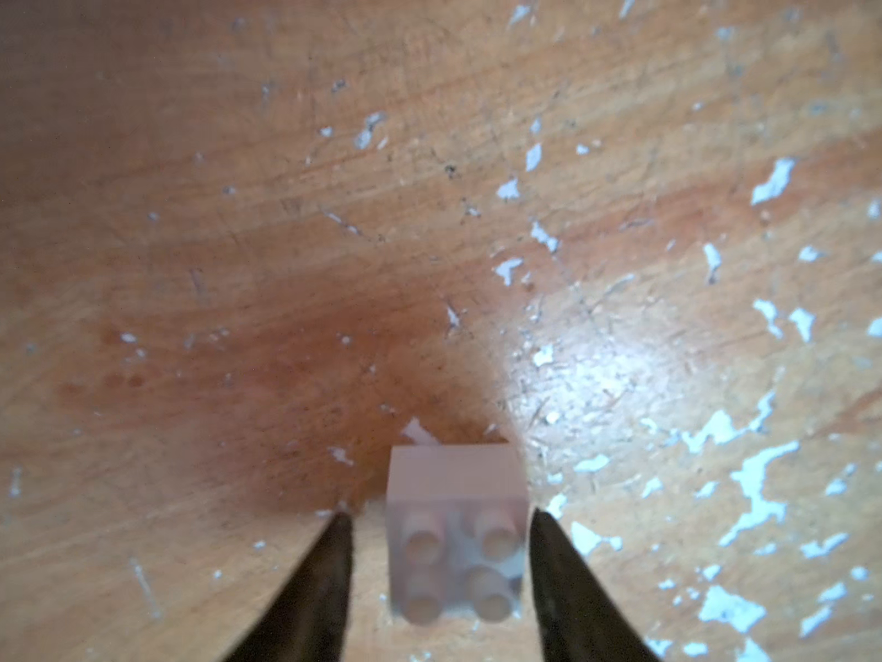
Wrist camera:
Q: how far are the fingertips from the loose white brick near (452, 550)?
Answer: 1.2 cm
